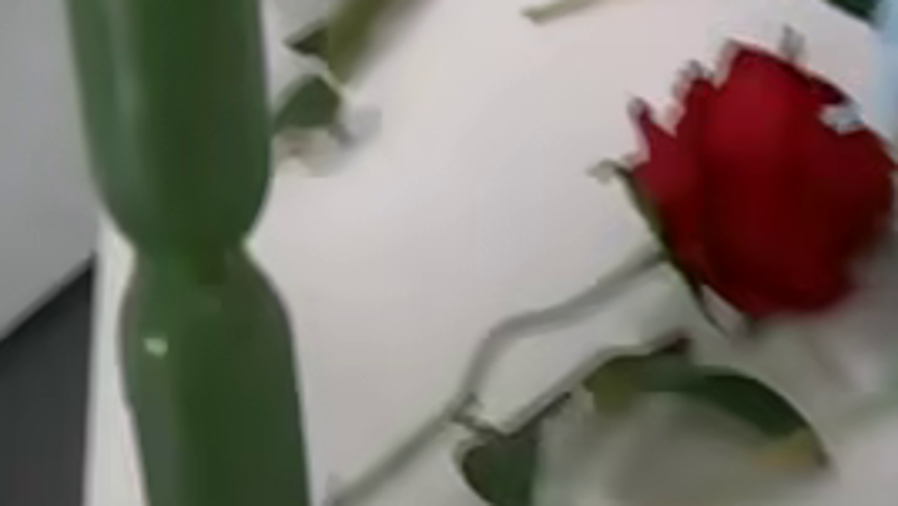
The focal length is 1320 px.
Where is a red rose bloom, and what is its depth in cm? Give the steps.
Position in the image: (765, 185)
Edge pixels: (707, 76), (836, 303)
Apparent span = √((836 - 707)² + (303 - 76)²) = 261 px
Physical span ≈ 7.3 cm
Depth = focal length · physical span / apparent span = 1320 · 7.3 / 261 = 36.9 cm
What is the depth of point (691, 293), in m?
0.420
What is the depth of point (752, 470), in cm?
36.0
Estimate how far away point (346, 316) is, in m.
0.552
